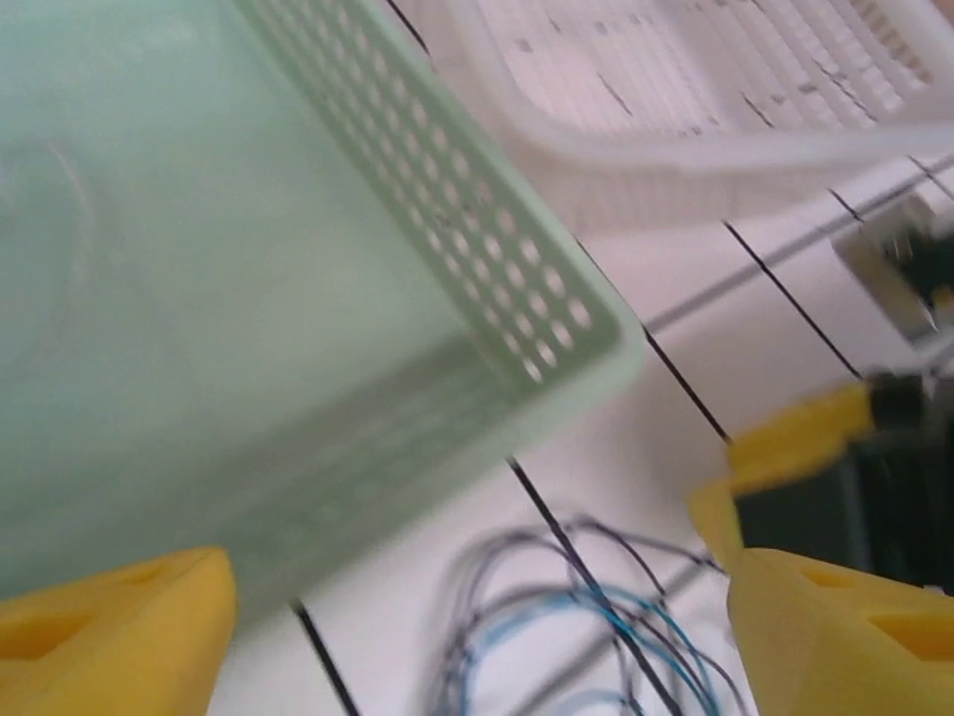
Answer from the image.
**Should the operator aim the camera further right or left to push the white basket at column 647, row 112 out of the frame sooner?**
left

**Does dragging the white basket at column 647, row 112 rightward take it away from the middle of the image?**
yes

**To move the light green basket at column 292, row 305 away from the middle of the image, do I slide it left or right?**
left

